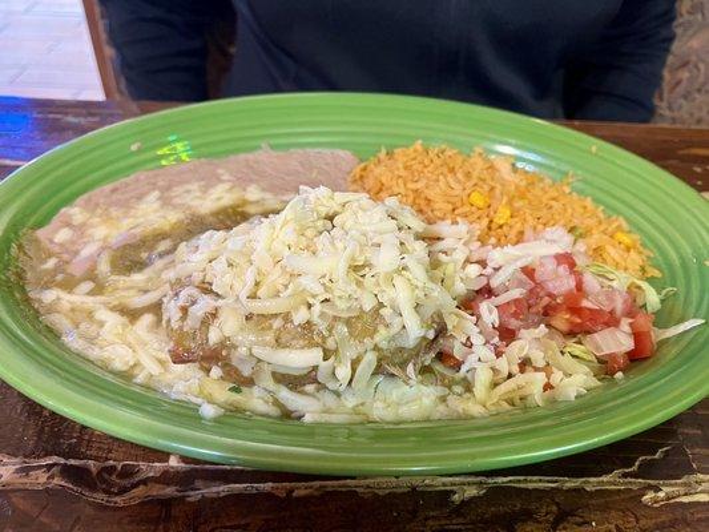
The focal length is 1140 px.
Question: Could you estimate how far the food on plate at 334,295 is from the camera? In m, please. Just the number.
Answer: 0.416

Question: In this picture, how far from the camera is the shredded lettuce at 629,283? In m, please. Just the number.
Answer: 0.468

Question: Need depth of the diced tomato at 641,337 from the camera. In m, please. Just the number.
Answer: 0.436

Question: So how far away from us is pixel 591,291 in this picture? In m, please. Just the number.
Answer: 0.457

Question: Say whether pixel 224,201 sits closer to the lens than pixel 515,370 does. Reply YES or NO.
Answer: NO

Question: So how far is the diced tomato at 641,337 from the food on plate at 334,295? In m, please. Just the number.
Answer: 0.120

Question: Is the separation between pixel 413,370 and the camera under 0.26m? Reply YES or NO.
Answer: NO

